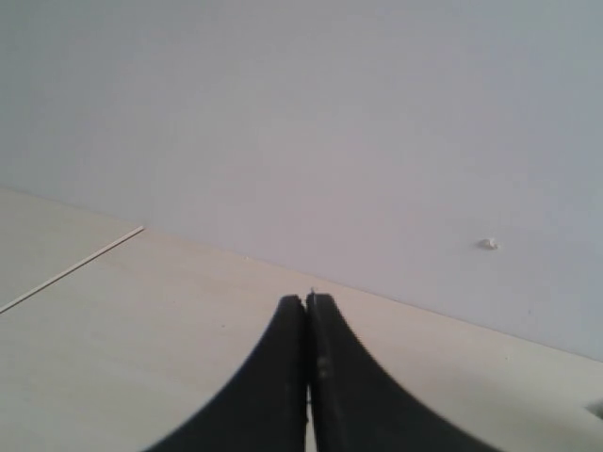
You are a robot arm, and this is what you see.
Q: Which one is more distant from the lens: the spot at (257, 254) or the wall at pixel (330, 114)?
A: the spot at (257, 254)
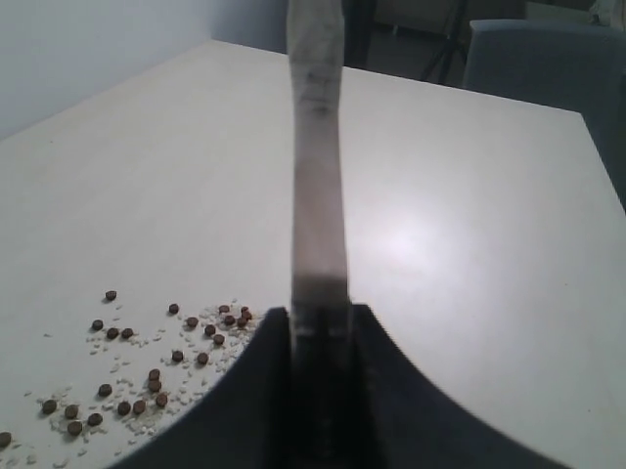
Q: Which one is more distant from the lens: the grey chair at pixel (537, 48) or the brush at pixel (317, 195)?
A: the grey chair
